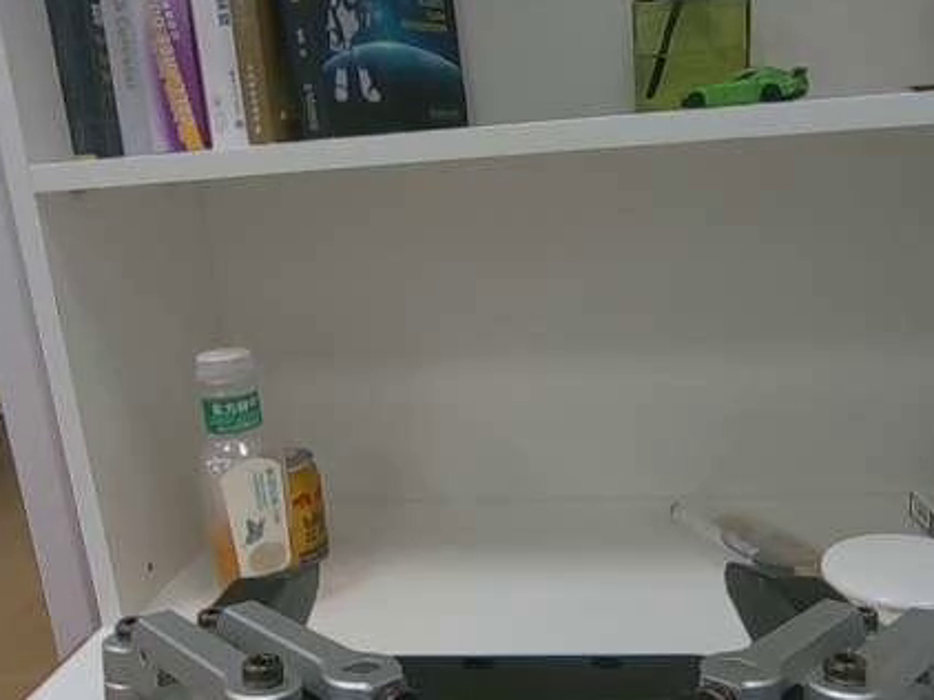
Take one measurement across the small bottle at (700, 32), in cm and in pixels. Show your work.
True span ≈ 8.5 cm
Edge pixels: (634, 32), (749, 32)
Span in the image = 749 − 634 = 115 px
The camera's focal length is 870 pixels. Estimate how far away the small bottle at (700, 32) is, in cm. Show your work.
Distance = focal length × true span ÷ span in the image = 870 × 8.5 ÷ 115 = 64.3 cm
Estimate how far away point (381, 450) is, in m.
0.829
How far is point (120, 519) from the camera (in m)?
0.643
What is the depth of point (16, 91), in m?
0.549
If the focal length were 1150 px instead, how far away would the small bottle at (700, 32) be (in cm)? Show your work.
Distance = focal length × true span ÷ span in the image = 1150 × 8.5 ÷ 115 = 85.0 cm
